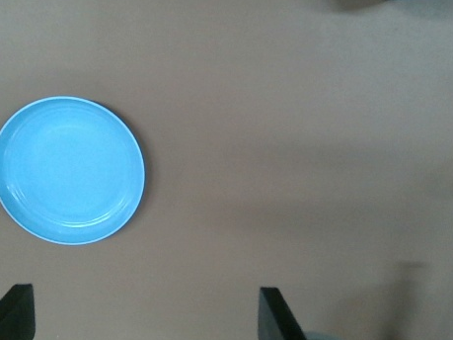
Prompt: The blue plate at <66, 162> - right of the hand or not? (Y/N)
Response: N.

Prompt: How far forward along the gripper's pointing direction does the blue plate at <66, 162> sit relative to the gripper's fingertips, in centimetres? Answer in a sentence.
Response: Along the gripper's pointing direction, the blue plate at <66, 162> lies ahead of the fingertips by 35.1 cm.

